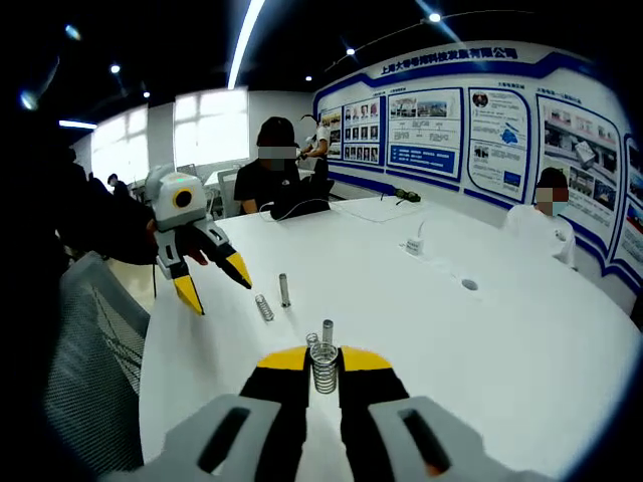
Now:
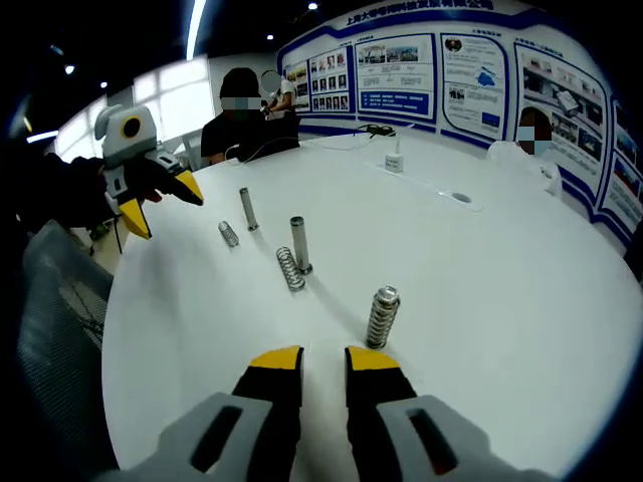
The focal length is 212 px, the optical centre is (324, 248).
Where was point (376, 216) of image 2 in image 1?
[391, 306]
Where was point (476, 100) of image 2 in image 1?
[500, 159]
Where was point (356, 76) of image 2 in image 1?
[387, 129]
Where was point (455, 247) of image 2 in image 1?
[452, 340]
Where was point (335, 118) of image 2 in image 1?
[364, 170]
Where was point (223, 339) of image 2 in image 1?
hidden
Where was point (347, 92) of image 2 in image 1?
[377, 144]
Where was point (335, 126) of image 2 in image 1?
[364, 177]
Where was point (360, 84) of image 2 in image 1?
[390, 137]
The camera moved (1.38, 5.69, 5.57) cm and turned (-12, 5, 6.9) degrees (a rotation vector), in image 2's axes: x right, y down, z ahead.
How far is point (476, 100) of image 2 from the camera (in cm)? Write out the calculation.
In image 1: (500, 159)
Lens distortion: too large to triangulate
Depth ~ 116.9 cm
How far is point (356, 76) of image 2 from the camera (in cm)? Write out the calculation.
In image 1: (387, 129)
Lens distortion: too large to triangulate
Depth ~ 210.5 cm
